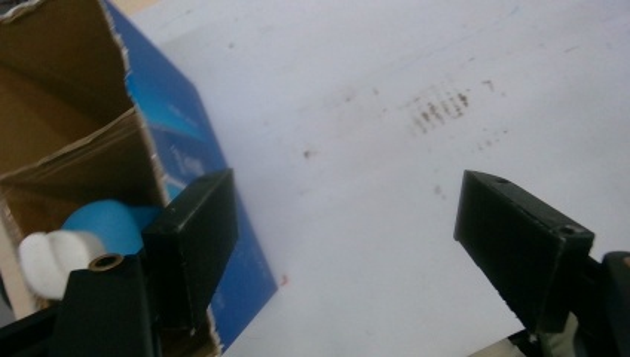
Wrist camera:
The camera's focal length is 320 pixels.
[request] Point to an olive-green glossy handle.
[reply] Not visible
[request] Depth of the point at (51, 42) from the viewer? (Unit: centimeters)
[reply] Approximately 23.8 centimeters
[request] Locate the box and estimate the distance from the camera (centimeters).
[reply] (186, 140), 25.3 centimeters
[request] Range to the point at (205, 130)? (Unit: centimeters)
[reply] Approximately 32.5 centimeters
